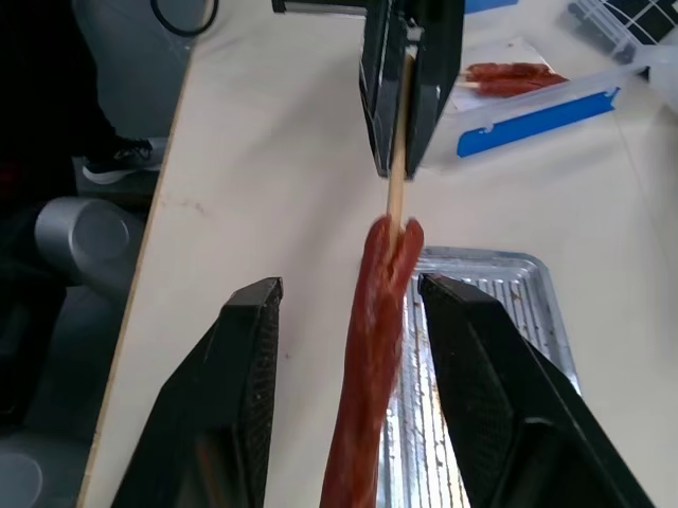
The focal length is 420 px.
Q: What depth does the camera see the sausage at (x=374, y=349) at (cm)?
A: The camera is 10.5 centimetres from the sausage at (x=374, y=349).
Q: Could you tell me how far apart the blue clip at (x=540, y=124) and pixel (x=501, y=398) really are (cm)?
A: 31.1 centimetres
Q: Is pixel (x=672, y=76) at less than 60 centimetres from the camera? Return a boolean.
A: true
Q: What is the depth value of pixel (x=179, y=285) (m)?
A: Approximately 0.283 metres.
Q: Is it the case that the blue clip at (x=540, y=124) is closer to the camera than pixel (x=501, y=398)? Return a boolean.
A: false
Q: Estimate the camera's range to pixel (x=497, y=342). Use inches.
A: Roughly 2.7 inches.
